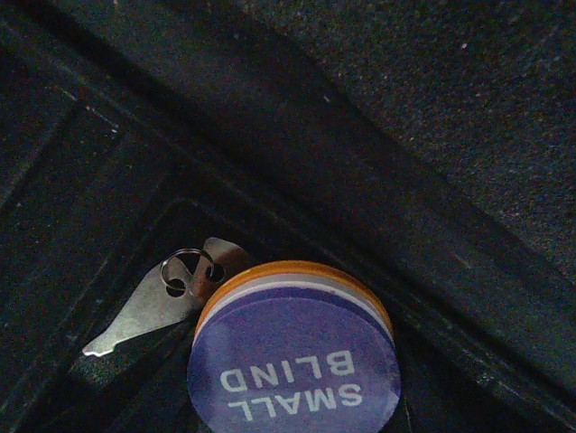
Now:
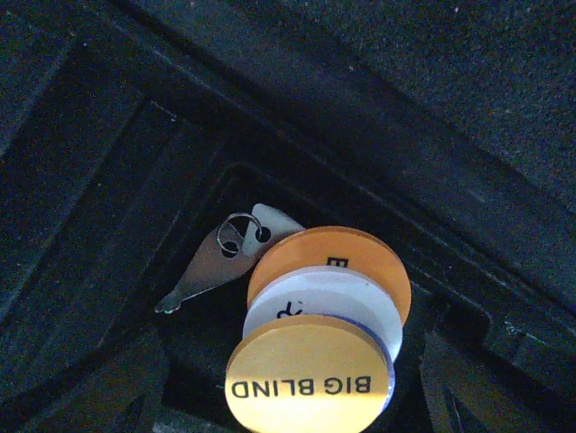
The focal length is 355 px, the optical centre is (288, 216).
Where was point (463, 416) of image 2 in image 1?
on the gripper
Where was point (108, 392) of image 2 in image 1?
on the gripper
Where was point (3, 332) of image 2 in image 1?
out of view
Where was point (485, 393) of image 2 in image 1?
on the gripper
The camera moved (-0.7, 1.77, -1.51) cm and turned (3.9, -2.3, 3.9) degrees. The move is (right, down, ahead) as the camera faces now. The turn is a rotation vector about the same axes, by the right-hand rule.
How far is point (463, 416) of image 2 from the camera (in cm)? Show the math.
In image 1: it moves with the camera, so can't triangulate
Depth by eye ~ 7.8 cm
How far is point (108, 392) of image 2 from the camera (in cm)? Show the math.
In image 1: it moves with the camera, so can't triangulate
Depth by eye ~ 6.7 cm
